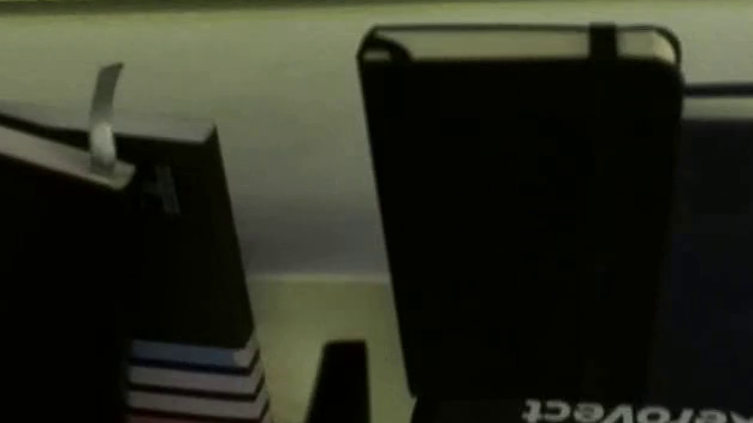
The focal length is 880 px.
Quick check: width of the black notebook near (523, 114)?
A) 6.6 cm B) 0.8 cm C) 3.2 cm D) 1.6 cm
A) 6.6 cm
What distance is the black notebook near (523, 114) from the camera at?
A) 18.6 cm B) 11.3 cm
A) 18.6 cm
